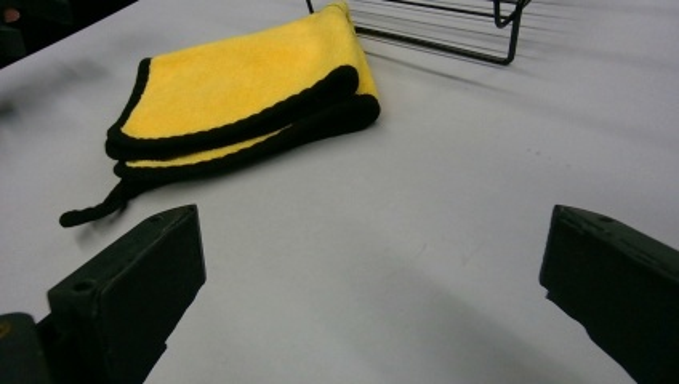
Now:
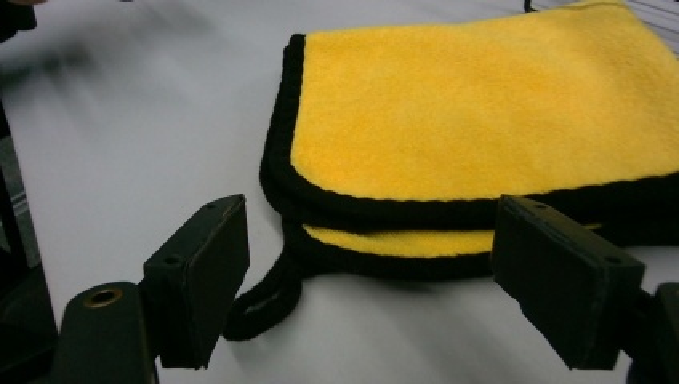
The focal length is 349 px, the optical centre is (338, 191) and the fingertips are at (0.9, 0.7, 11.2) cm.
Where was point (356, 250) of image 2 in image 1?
[151, 167]
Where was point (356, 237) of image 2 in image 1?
[155, 161]
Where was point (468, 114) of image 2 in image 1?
[238, 83]
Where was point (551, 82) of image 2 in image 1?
[289, 55]
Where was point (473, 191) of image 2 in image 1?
[224, 121]
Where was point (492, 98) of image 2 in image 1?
[254, 71]
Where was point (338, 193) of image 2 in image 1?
[145, 138]
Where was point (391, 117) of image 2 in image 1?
[193, 94]
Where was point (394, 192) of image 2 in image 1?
[180, 132]
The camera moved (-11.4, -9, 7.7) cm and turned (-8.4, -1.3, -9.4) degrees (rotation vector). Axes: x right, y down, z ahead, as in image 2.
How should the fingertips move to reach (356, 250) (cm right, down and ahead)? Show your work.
In image 1: (151, 167)
Lens distortion: small
Without the rotation = (151, 167) rotated by (8.4, 1.3, 9.4) degrees = (167, 85)
Disparity in x = 167 − 356 = -189 px
Pixels from centre = 167 − 338 = -171 px
Depth = (focal length × move right − pixels from centre × move ahead) ÷ disparity = (349 × (-11.4) − (-171) × 7.7) ÷ (-189) = (-3978.6 − (-1316.7)) ÷ (-189) = -2661.9 ÷ (-189) = 14.1 cm
Right of the camera = (x − centre x) × depth ÷ focal length = (356 − 338) × 14.1 ÷ 349 = 0.7 cm
Down from the camera = (y − centre y) × depth ÷ focal length = (250 − 191) × 14.1 ÷ 349 = 2.4 cm
From the fingertips = (right, down, depth) − fingertips = (0.7, 2.4, 14.1) − (0.9, 0.7, 11.2) = (-0.2, 1.7, 2.9) cm
Between the fingers? no
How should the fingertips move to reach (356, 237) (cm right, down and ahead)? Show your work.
In image 1: (155, 161)
Lens distortion: small
Without the rotation = (155, 161) rotated by (8.4, 1.3, 9.4) degrees = (171, 80)
Disparity in x = 171 − 356 = -185 px
Pixels from centre = 171 − 338 = -167 px
Depth = (focal length × move right − pixels from centre × move ahead) ÷ disparity = (349 × (-11.4) − (-167) × 7.7) ÷ (-185) = (-3978.6 − (-1285.9)) ÷ (-185) = -2692.7 ÷ (-185) = 14.6 cm
Right of the camera = (x − centre x) × depth ÷ focal length = (356 − 338) × 14.6 ÷ 349 = 0.8 cm
Down from the camera = (y − centre y) × depth ÷ focal length = (237 − 191) × 14.6 ÷ 349 = 1.9 cm
From the fingertips = (right, down, depth) − fingertips = (0.8, 1.9, 14.6) − (0.9, 0.7, 11.2) = (-0.1, 1.2, 3.4) cm
Between the fingers? no
